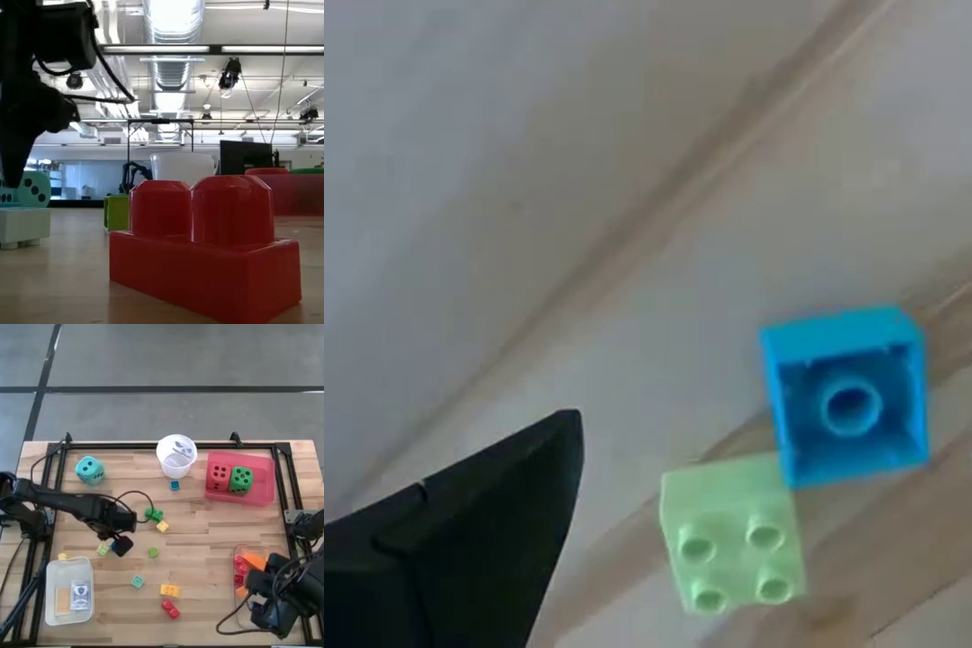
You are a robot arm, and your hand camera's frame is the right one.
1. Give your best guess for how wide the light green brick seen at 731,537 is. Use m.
Close to 0.032 meters.
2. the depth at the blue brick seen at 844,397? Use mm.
The camera is 128 millimeters from the blue brick seen at 844,397.
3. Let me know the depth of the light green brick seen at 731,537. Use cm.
The camera is 13.8 centimeters from the light green brick seen at 731,537.
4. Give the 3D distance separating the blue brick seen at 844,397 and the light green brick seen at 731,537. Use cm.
The distance is about 4.4 centimeters.
